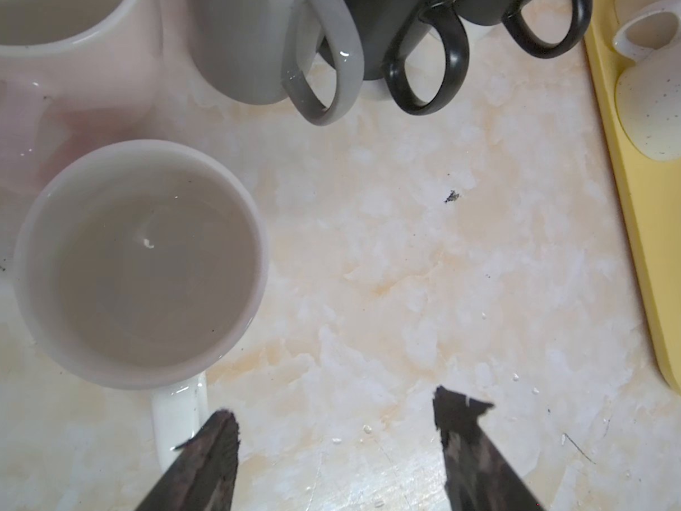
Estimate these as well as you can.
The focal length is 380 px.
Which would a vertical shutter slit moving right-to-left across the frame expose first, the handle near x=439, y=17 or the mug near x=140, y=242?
the handle
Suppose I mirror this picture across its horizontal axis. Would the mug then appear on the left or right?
left
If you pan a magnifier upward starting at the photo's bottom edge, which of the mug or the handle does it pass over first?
the mug
